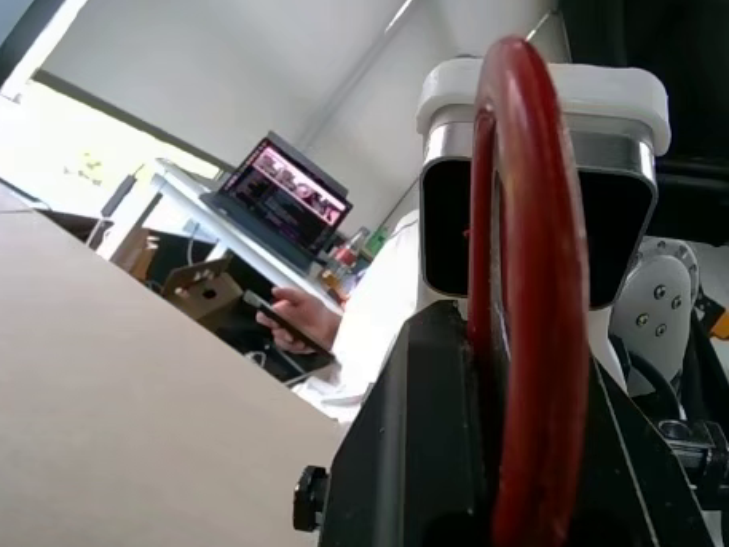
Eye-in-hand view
range to point (471,364) - 7.0 centimetres
point (5,464) depth estimate - 28.2 centimetres
depth of point (136,463) - 34.3 centimetres
point (718,169) depth - 11.8 centimetres
point (471,364) ↔ point (5,464) distance - 27.7 centimetres
point (656,305) distance from point (584,117) - 13.0 centimetres
straight-line distance point (136,463) to point (665,496) - 32.9 centimetres
